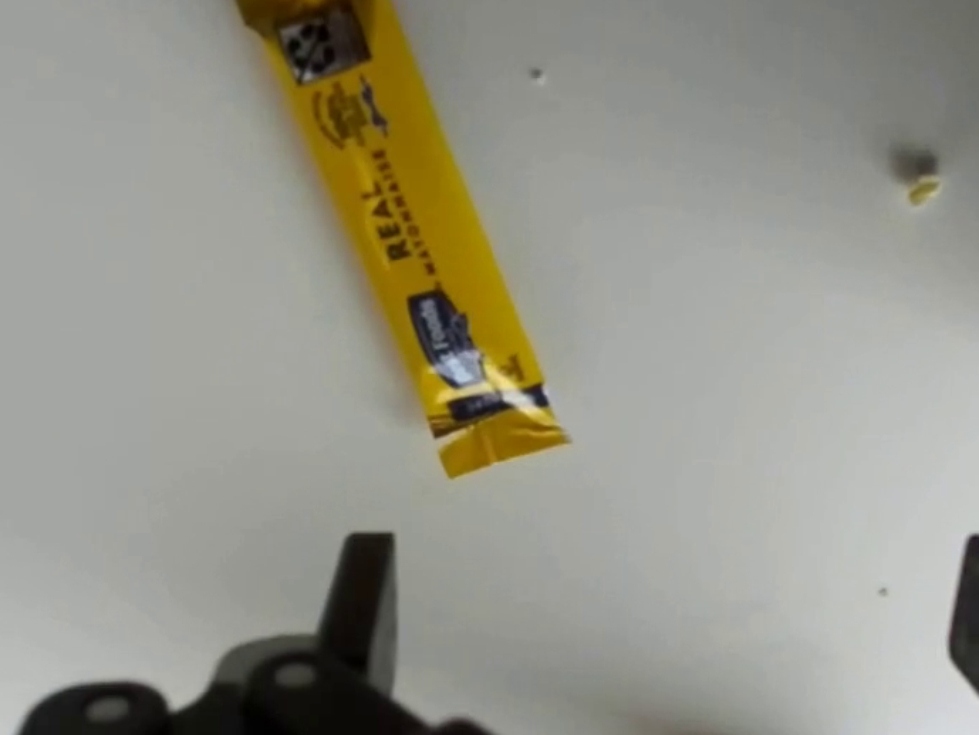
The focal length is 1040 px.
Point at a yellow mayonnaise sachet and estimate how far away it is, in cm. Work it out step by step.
Pixel: (407, 219)
Opposite edges: (346, 235), (465, 189)
Size in pixels = √((465 - 346)² + (235 - 189)²) = 128 px
Real size ≈ 2.5 cm
Distance = focal length × real size / size in pixels = 1040 × 2.5 / 128 = 20.3 cm
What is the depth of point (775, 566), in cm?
25.1
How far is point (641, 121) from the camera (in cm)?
19.7
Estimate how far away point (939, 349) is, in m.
0.216
